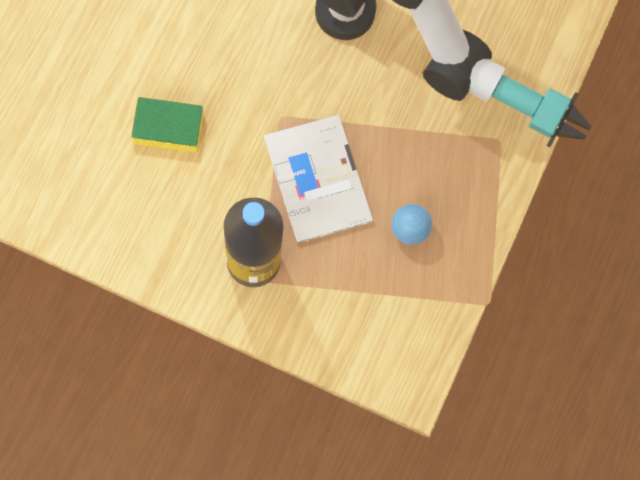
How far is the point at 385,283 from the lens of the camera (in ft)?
7.439

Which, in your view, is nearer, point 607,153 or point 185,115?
point 185,115

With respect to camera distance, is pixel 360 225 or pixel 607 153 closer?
pixel 360 225

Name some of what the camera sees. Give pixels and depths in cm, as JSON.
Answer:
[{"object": "book", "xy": [318, 179], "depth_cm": 229.0}, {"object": "sponge", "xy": [167, 124], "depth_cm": 227.3}]

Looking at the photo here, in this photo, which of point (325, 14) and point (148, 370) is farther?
point (148, 370)

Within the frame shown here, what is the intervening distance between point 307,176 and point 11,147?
0.490 metres

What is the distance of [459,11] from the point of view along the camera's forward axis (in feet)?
7.830

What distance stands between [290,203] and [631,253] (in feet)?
3.253

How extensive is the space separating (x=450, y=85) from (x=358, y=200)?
245 millimetres

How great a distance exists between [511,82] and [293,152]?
0.375m

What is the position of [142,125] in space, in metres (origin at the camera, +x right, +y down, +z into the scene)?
(-0.290, -0.187, 2.270)

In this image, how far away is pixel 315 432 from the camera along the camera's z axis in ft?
9.324

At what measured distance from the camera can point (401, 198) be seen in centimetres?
230.3

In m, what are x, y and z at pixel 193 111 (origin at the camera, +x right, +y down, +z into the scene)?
(-0.207, -0.211, 2.280)

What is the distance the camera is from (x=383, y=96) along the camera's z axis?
234.4 cm

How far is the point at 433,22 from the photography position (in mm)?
2118

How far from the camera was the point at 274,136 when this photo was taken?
7.558 ft

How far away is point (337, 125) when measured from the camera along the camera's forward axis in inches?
91.07
